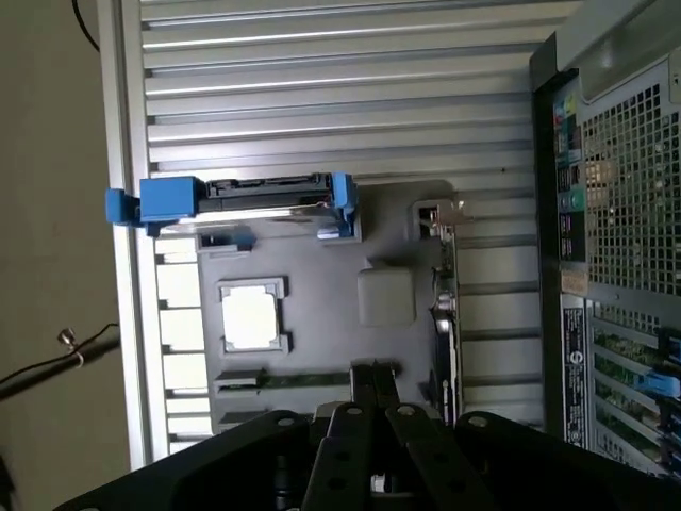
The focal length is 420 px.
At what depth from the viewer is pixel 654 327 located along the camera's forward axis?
239 millimetres

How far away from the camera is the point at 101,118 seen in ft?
4.08

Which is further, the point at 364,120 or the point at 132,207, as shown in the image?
the point at 364,120

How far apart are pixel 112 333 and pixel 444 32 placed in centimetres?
60.3

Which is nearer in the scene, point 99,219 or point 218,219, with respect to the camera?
point 218,219

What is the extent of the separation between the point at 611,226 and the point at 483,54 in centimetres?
17.8

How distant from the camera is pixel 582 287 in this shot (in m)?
0.30

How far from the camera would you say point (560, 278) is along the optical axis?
1.084 feet

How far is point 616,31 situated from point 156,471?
30.6 centimetres

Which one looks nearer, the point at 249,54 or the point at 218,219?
the point at 218,219

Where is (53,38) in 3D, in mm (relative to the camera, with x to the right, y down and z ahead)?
(-863, -668, 1250)

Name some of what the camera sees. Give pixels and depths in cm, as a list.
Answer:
- CPU (253, 317): 33.9 cm
- grey fixture (319, 266): 34.9 cm
- ram (303, 378): 34.8 cm

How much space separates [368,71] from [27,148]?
4.461ft

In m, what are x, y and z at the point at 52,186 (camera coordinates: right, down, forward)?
(-0.878, -0.225, 1.268)

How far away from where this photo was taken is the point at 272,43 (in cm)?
35.5

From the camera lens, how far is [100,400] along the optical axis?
50.08 inches

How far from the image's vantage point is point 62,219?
126.9 cm

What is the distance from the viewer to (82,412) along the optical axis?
4.197ft
